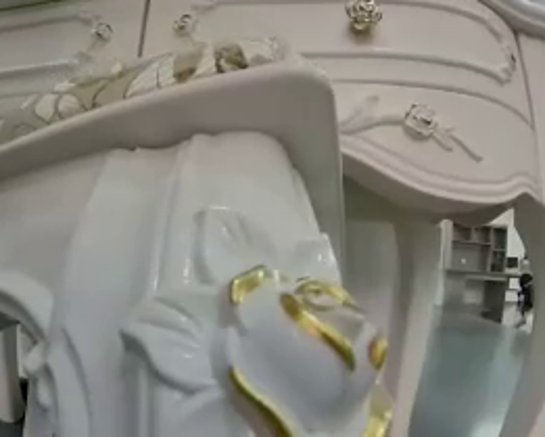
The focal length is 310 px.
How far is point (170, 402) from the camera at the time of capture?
0.05m

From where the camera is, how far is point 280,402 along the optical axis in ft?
0.17

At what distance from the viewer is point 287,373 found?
5.4 cm

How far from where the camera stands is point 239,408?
0.168 feet

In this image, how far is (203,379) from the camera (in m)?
0.05
